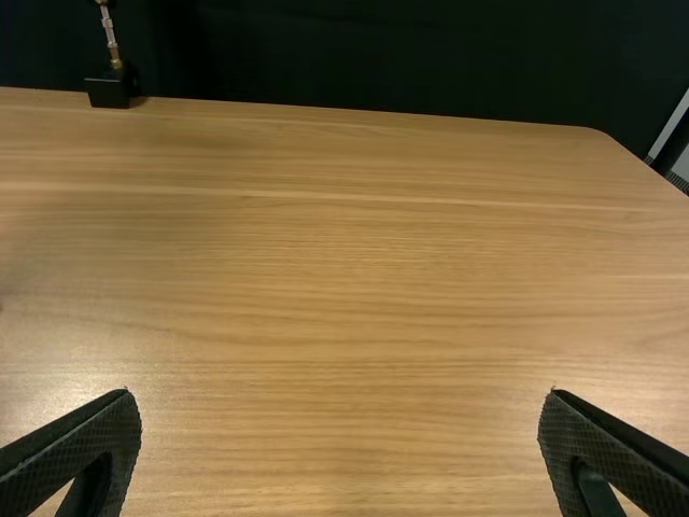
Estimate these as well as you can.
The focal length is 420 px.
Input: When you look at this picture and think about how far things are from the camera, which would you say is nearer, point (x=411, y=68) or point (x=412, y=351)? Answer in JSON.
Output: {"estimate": "point (x=412, y=351)"}
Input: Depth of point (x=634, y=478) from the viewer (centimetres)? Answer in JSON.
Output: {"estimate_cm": 6.5}
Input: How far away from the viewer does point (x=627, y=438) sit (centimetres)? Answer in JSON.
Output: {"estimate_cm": 6.8}
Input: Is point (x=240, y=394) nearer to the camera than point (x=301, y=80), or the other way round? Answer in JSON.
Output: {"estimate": "point (x=240, y=394)"}
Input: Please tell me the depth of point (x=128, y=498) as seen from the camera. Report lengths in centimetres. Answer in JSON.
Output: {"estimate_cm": 19.4}
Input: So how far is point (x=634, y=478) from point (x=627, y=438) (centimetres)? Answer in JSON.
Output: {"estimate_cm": 0.6}
